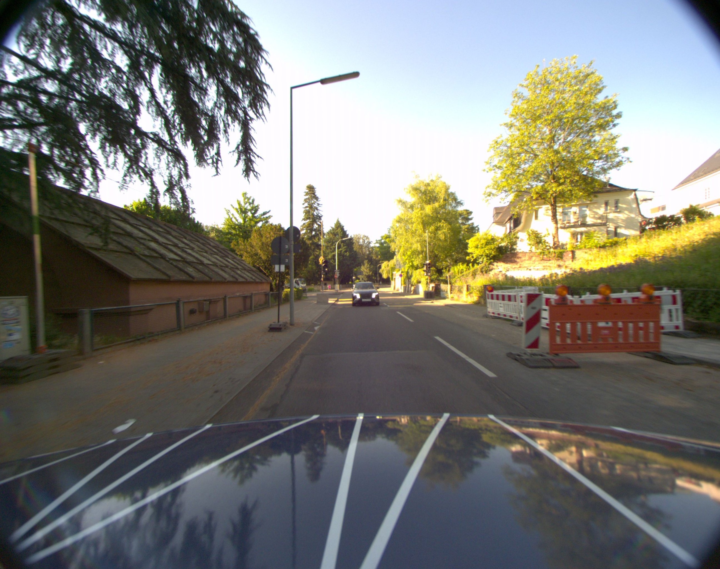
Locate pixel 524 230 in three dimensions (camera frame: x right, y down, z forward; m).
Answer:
(19.31, -6.74, 29.99)

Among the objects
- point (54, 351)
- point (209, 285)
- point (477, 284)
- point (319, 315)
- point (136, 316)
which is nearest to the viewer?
point (54, 351)

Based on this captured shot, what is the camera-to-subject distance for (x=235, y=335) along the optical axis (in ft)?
25.5

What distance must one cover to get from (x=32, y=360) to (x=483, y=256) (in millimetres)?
28136

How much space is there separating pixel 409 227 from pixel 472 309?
1807 centimetres

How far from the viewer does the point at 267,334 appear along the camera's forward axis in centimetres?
765

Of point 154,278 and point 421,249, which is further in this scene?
point 421,249

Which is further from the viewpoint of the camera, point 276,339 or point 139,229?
point 139,229

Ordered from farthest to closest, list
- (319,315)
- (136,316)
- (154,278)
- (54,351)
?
(319,315), (154,278), (136,316), (54,351)

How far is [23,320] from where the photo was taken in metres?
4.19

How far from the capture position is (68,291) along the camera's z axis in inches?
264

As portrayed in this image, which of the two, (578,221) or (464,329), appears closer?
(464,329)

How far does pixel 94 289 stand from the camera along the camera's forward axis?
6.78 m

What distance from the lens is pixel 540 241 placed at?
25731 mm

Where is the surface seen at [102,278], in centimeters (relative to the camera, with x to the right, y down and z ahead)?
(-692, -24, 677)

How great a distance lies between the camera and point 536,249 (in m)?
25.3

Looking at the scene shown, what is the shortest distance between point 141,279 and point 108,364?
123 inches

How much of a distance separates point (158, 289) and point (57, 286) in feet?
6.86

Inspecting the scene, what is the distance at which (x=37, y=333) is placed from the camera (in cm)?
433

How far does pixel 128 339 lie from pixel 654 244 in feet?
103

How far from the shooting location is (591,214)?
2787 cm

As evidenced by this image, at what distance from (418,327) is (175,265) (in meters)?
9.74

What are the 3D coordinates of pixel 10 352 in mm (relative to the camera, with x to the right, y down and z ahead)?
(-5390, 1002, 3885)
